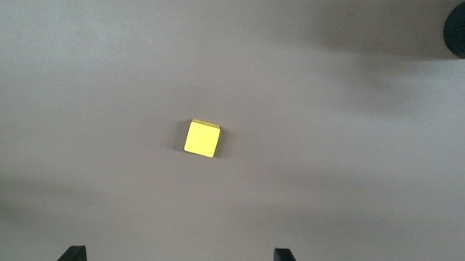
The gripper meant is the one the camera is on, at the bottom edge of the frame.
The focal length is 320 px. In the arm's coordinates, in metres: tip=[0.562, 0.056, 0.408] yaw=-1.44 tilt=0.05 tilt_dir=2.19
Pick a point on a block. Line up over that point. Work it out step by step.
Block: pixel (202, 138)
Spot straight below the gripper: (205, 146)
Gap right in the image ≈ -0.004 m
Gap up in the image ≈ 0.014 m
Image right, in the arm's axes = (cos(yaw), sin(yaw)) = (cos(-1.44), sin(-1.44)) = (0.130, -0.991)
Image up, in the arm's axes = (-sin(yaw), cos(yaw)) = (0.991, 0.130)
Move = gap right * image right + gap up * image up = -0.004 * (0.130, -0.991) + 0.014 * (0.991, 0.130) = (0.013, 0.006) m
Goal = tip + move = (0.562, 0.056) + (0.013, 0.006) = (0.575, 0.062) m
Distance to move = sqrt(0.013^2 + 0.006^2) = 0.014 m
Lined up already (within 0.02 m)? 0.014 < 0.02, so yes
